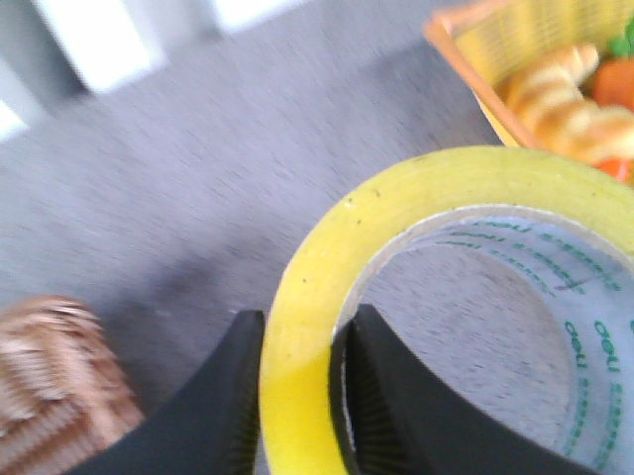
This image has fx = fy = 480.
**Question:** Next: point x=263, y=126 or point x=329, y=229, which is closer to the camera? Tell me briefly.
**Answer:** The closer one is point x=329, y=229.

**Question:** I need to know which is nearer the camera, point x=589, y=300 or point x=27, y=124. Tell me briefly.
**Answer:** Point x=589, y=300 is closer to the camera.

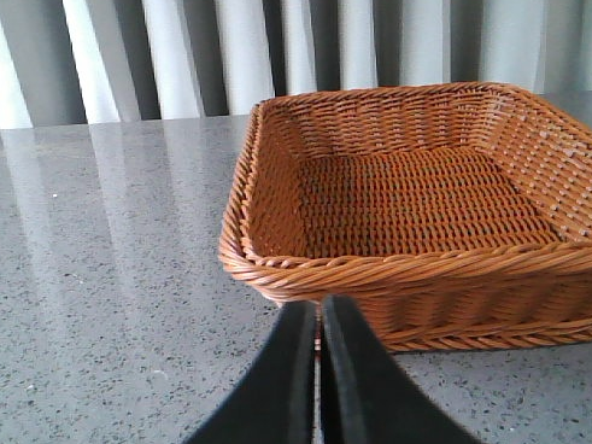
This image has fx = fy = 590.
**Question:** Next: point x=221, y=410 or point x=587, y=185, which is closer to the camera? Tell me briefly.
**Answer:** The closer one is point x=221, y=410.

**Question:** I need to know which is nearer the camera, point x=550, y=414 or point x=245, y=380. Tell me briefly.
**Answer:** Point x=245, y=380 is closer to the camera.

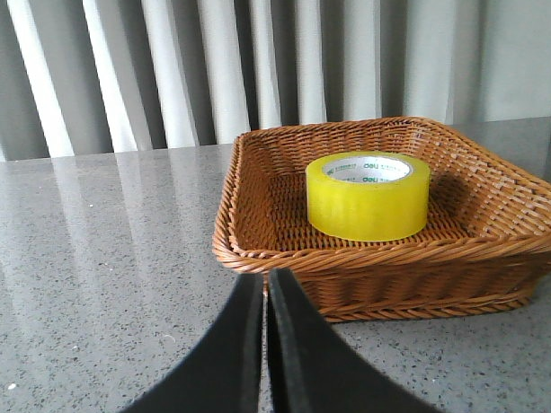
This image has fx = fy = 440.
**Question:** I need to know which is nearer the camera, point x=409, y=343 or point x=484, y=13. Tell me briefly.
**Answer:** Point x=409, y=343 is closer to the camera.

